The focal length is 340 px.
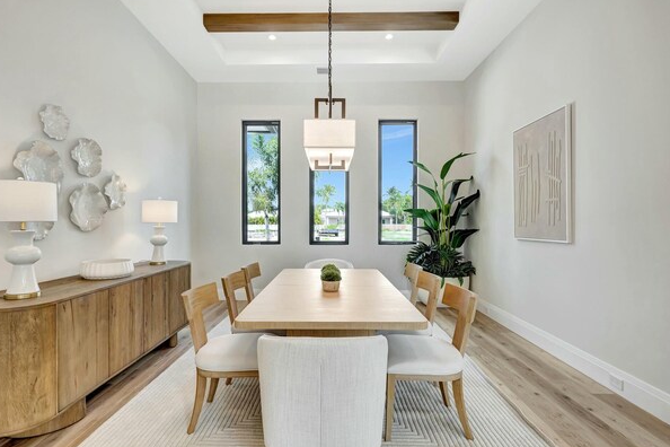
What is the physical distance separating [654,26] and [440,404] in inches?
106

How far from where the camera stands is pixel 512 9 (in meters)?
3.42

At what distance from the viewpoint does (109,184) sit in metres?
2.98

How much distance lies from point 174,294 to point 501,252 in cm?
354

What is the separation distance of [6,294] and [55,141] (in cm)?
122

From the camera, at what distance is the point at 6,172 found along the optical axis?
209cm

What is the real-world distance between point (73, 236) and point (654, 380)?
412 centimetres

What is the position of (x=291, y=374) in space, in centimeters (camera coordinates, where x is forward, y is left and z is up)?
(120, 15, -53)

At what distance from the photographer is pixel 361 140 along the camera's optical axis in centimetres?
515

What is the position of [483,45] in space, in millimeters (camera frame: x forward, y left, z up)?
(4117, -1761, 2113)

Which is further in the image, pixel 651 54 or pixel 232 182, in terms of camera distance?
pixel 232 182

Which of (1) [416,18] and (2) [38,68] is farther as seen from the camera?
(1) [416,18]

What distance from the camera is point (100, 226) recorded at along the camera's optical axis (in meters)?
2.92

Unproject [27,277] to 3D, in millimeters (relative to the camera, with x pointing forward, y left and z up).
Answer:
(1881, 1736, -303)

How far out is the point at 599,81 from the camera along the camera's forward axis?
2.57 meters

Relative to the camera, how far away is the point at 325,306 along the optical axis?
1.84m

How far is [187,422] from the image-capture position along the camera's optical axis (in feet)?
6.51

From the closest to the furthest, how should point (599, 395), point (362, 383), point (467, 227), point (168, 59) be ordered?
point (362, 383) < point (599, 395) < point (168, 59) < point (467, 227)

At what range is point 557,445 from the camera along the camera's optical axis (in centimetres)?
179

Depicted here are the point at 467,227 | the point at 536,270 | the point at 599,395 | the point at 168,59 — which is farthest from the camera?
the point at 467,227

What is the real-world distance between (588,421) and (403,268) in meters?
3.17

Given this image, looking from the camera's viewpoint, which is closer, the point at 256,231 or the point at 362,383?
the point at 362,383

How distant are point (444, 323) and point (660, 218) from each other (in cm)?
230
